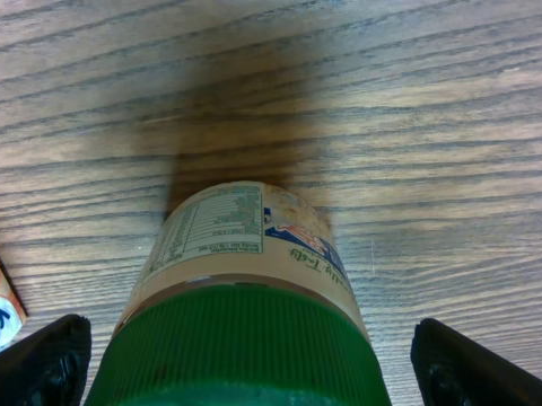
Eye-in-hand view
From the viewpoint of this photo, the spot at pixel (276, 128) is 123 millimetres away.
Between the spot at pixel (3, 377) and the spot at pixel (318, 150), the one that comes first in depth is the spot at pixel (3, 377).
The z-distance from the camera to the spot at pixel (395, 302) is 157 millimetres.
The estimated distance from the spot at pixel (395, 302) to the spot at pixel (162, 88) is 125 millimetres.
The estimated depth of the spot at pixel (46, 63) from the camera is 112 millimetres.
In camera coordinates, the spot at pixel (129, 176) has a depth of 128 millimetres.
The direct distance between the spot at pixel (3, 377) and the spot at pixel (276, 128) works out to 96 millimetres.
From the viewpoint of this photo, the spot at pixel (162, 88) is 116 millimetres away.
